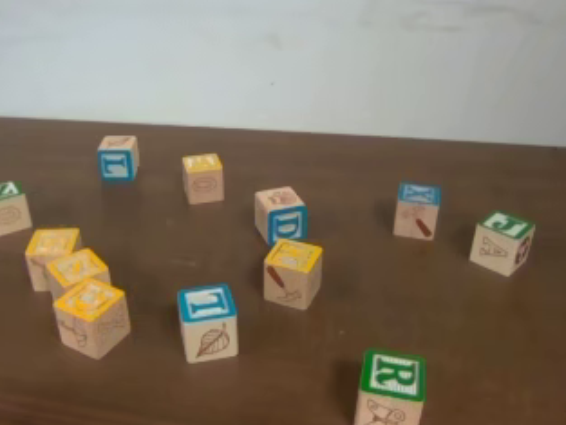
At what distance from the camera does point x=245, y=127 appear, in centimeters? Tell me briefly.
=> Approximately 65.2 centimetres.
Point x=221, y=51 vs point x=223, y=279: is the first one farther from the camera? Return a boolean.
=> True
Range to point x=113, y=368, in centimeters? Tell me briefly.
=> I'd estimate 33.7 centimetres.
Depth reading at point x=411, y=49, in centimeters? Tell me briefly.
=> Looks like 59.1 centimetres.
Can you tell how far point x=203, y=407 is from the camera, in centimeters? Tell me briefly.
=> 31.4 centimetres, roughly.
